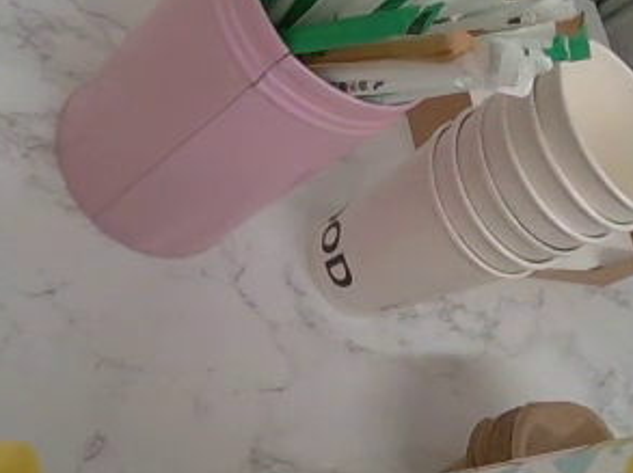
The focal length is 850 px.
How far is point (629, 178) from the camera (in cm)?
37.8
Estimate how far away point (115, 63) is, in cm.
37.5
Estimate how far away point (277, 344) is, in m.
0.449
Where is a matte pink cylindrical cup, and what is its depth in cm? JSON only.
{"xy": [201, 124], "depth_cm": 33.5}
